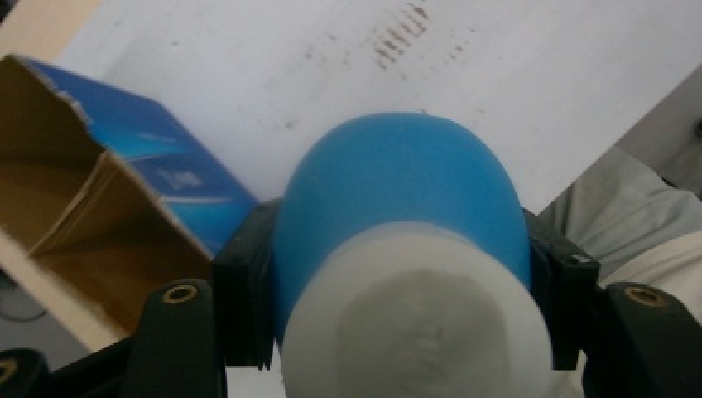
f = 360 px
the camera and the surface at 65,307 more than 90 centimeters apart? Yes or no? No
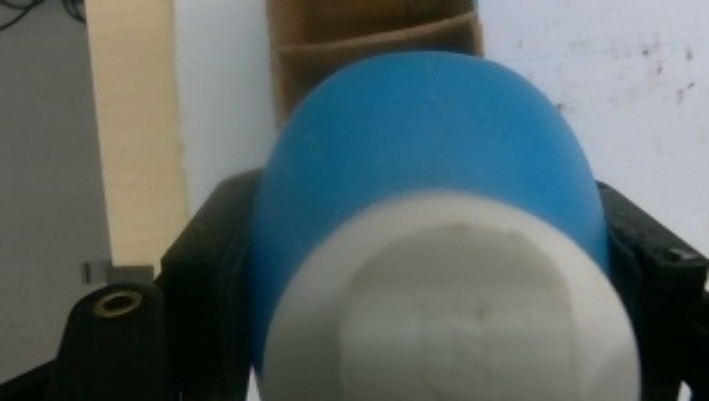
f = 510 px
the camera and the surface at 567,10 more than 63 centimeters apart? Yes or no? No
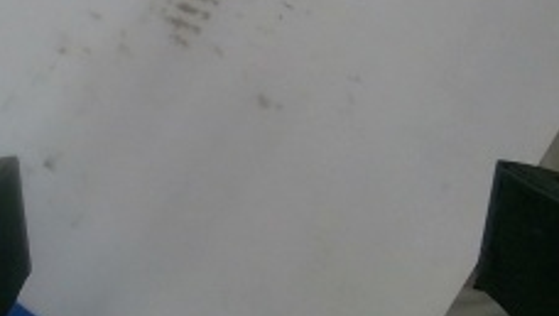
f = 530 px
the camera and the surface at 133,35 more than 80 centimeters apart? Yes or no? No
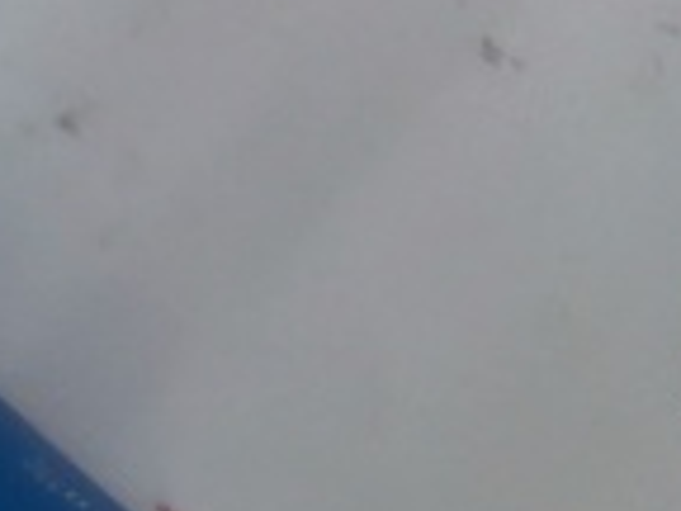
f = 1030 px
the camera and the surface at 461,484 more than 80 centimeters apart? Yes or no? No
